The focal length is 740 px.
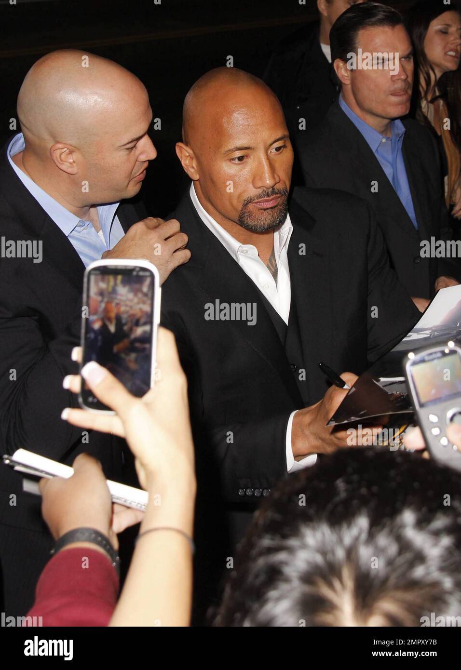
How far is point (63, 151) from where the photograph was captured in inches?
94.3

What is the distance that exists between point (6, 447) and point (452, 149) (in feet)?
9.40

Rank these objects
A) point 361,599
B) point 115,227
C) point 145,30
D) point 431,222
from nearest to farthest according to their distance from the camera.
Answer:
1. point 361,599
2. point 115,227
3. point 431,222
4. point 145,30

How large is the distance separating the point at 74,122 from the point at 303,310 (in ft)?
3.21

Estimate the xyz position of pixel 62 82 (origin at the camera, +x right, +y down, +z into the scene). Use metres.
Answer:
(-0.55, -0.83, 2.40)

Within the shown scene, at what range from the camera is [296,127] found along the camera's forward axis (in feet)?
13.6

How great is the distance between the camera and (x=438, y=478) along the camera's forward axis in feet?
3.09

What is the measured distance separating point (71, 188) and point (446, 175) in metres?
2.24

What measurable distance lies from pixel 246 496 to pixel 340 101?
2184mm

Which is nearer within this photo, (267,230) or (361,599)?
(361,599)

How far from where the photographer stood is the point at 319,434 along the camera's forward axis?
208cm

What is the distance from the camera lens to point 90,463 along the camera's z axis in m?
1.39

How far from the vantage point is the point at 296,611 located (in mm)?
854

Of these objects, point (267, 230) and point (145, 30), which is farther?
point (145, 30)

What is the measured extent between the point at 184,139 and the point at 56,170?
443 millimetres

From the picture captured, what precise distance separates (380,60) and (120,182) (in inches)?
66.0

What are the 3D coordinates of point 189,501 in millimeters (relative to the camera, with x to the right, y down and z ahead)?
(-62, 249, 1101)

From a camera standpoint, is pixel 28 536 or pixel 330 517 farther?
pixel 28 536

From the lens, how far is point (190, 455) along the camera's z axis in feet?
3.71

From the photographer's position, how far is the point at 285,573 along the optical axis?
0.88m

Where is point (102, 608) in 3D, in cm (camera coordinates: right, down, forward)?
(-19, 40, 108)

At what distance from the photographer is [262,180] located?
91.0 inches

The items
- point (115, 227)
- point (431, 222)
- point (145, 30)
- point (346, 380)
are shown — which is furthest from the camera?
point (145, 30)
